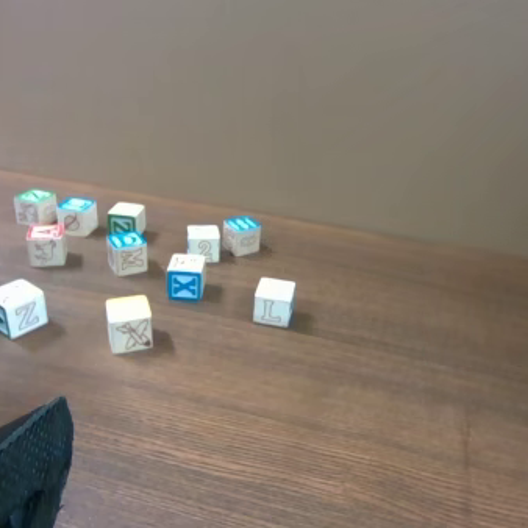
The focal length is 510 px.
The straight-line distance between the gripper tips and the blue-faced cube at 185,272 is fourteen inches.
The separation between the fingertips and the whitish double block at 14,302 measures fourteen inches.
